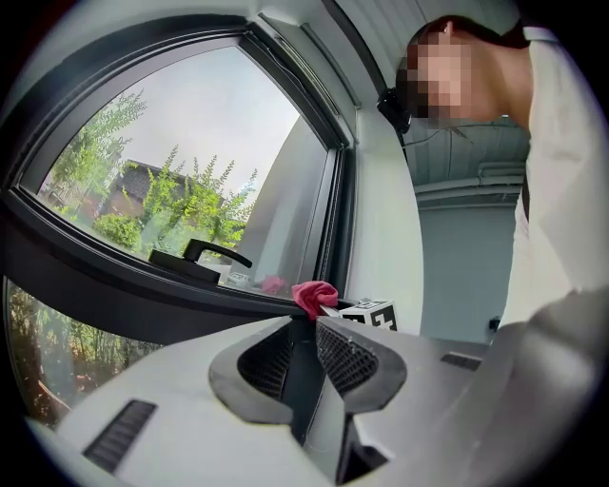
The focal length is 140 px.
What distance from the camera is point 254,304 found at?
23.5cm

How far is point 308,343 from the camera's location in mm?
396

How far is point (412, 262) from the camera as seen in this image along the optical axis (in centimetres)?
33.9

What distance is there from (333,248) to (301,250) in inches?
4.67

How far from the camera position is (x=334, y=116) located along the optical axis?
498mm

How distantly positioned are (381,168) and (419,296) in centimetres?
50.5

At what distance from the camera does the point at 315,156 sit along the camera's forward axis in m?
0.644

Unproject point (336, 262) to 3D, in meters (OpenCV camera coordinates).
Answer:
(0.108, 0.056, 0.452)

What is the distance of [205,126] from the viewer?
0.262 m

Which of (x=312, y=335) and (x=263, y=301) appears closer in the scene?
(x=263, y=301)

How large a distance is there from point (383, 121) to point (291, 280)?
0.989 m

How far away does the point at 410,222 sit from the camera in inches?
14.91

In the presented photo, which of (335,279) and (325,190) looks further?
(325,190)

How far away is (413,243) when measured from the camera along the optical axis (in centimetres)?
35.3

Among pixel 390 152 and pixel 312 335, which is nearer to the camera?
pixel 312 335

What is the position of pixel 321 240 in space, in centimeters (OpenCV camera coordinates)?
(6.1, -1.8, 47.1)

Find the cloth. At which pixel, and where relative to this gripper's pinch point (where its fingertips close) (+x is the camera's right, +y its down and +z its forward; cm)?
(312,293), offset (1.8, 7.2, 25.5)

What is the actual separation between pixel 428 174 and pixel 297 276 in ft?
6.353
